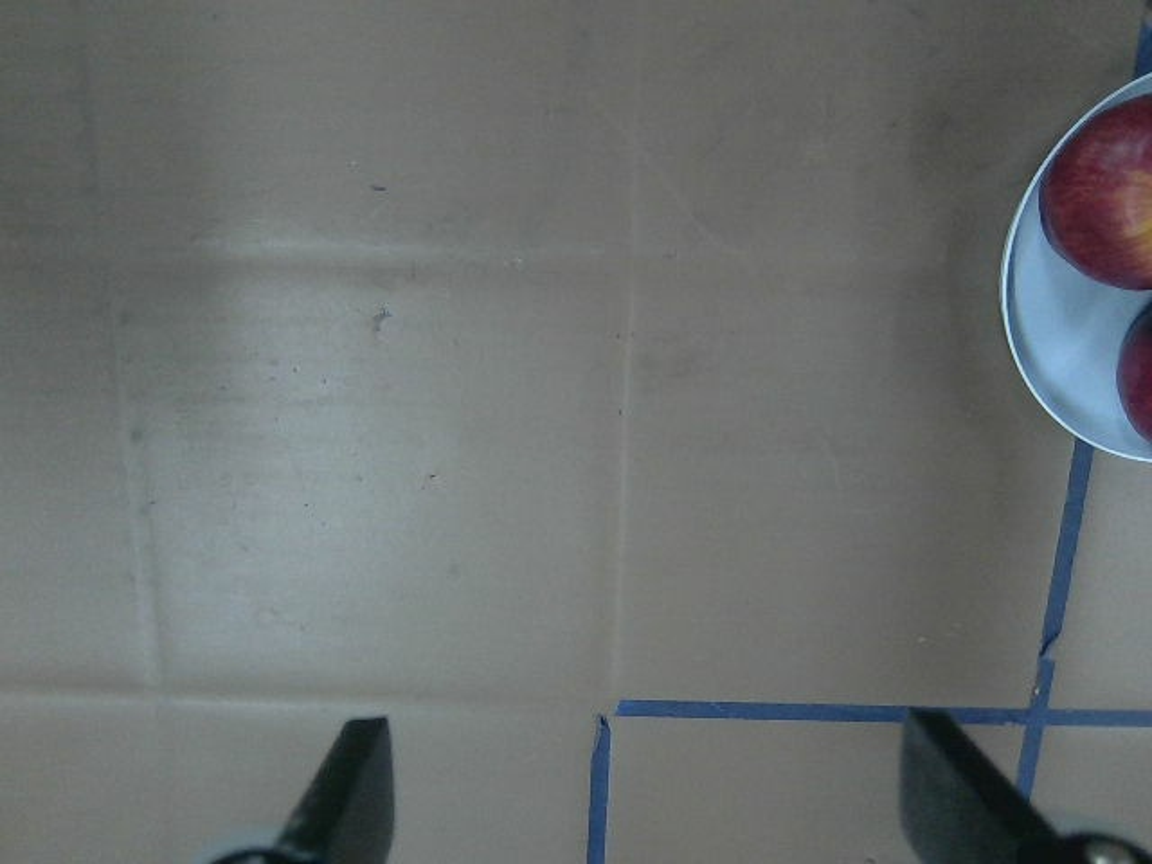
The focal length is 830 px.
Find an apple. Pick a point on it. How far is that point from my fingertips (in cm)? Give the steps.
Where the fingertips would meet: at (643, 739), depth: about 16.0 cm
Apple: at (1098, 180), depth: about 33.1 cm
Ahead = object depth - fingertip depth = 33.1 - 16.0 = 17.1 cm
Right of the fingertips: about 19.4 cm
Down from the fingertips: about -15.8 cm
Straight-line distance = sqrt(ahead^2 + right^2 + down^2) = sqrt(17.1^2 + 19.4^2 + (-15.8)^2) = 30.3 cm
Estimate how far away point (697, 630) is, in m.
0.443
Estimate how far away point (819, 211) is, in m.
0.394
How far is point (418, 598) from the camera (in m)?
0.439
